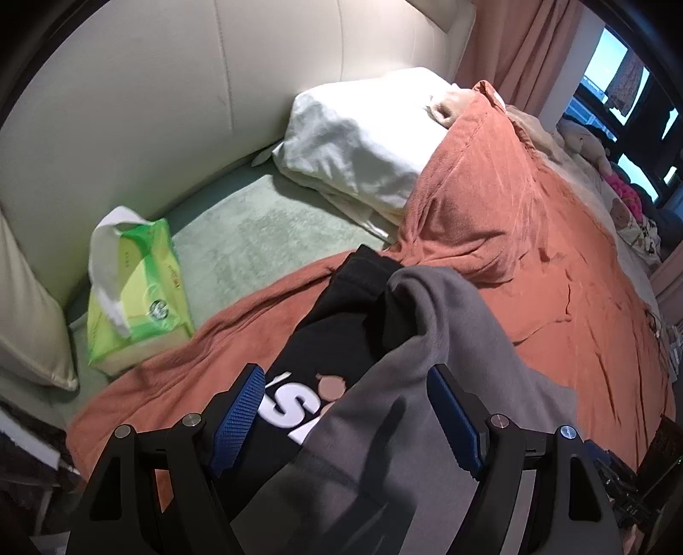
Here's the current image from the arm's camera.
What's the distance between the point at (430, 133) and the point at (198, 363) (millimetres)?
366 mm
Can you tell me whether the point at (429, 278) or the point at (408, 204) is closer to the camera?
the point at (429, 278)
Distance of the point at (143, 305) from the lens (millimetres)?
149 mm
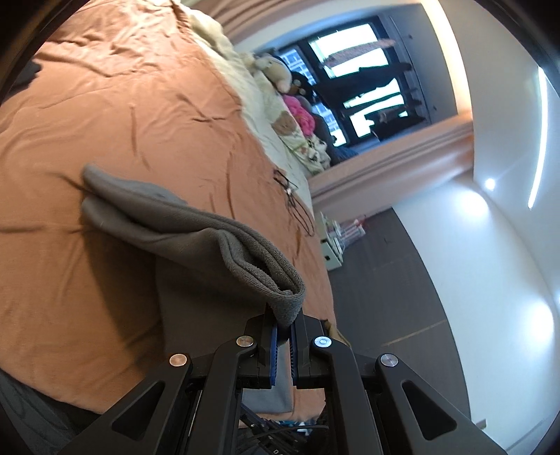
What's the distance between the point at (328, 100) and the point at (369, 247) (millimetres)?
1539 mm
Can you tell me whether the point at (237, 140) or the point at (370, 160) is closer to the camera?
the point at (237, 140)
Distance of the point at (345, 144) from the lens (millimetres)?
2527 mm
